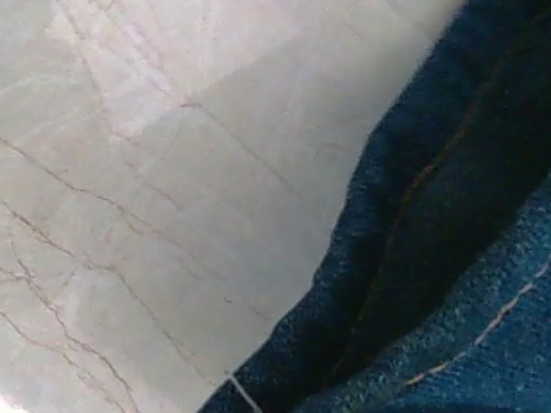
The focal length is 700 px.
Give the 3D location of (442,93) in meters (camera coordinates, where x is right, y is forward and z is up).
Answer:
(0.033, 0.142, 0.022)

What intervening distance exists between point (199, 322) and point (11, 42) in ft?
0.203

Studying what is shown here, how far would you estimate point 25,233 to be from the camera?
0.120 metres

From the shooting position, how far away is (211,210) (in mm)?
133

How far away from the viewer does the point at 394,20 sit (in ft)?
0.450

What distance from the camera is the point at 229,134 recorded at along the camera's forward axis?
0.130 metres

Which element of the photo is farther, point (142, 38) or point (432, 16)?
point (432, 16)

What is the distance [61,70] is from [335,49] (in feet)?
0.165

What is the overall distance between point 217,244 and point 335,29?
0.046 meters

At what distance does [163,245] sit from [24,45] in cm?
4.2

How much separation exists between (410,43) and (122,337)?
7.9 cm

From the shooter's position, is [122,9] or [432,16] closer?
[122,9]

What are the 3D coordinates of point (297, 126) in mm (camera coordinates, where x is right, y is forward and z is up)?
(4, 135, 15)

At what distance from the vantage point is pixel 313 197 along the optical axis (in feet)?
0.460

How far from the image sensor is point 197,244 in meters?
0.133

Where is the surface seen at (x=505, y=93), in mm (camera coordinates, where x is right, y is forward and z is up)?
(45, 140, 22)

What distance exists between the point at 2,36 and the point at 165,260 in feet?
0.157

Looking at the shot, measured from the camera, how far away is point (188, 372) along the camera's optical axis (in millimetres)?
140

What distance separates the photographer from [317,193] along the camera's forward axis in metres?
0.141

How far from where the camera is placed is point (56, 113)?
0.384ft
